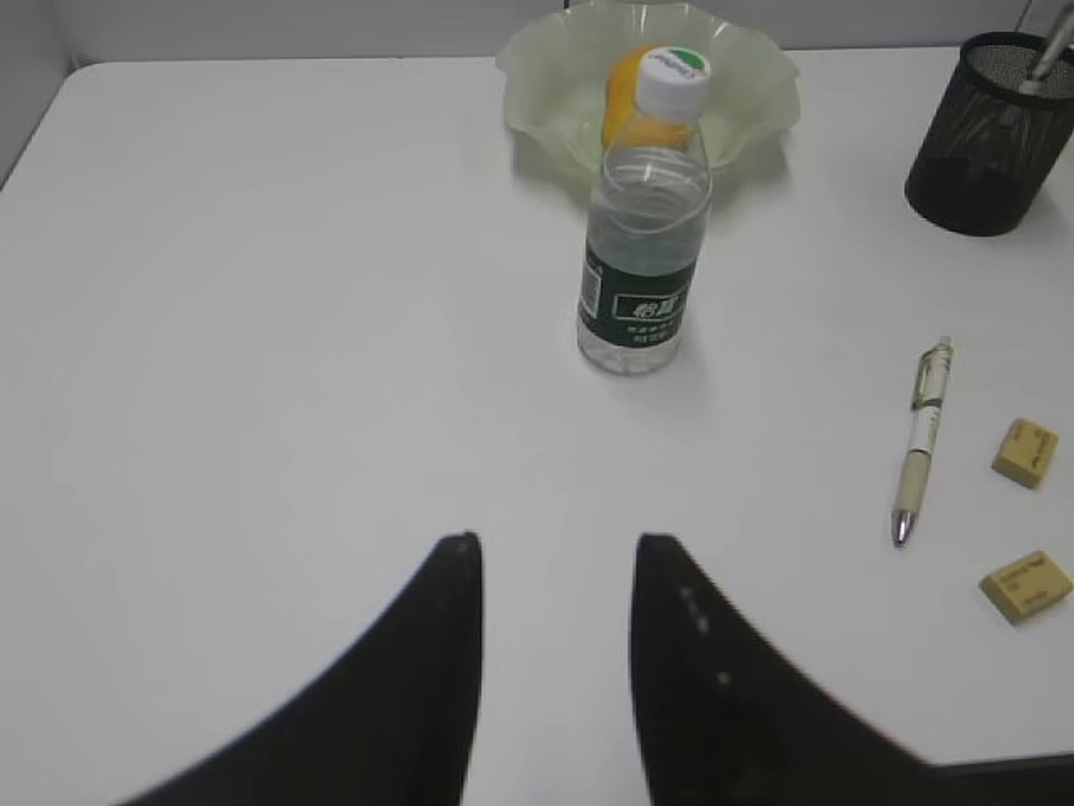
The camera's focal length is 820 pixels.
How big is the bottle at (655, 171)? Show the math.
Physical size: about 16.9 cm
Endpoints: (620, 373), (677, 47)
Size in pixels = sqrt((677 - 620)^2 + (373 - 47)^2) = 331 px
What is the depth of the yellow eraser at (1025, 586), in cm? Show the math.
Physical size: about 3.4 cm
Endpoints: (993, 603), (1061, 569)
Size in pixels = sqrt((1061 - 993)^2 + (603 - 569)^2) = 76 px
Depth = focal length * physical size / size in pixels = 820 * 3.4 / 76 = 36.7 cm
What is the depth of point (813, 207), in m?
0.559
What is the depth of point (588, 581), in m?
0.370
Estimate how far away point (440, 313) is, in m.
0.482
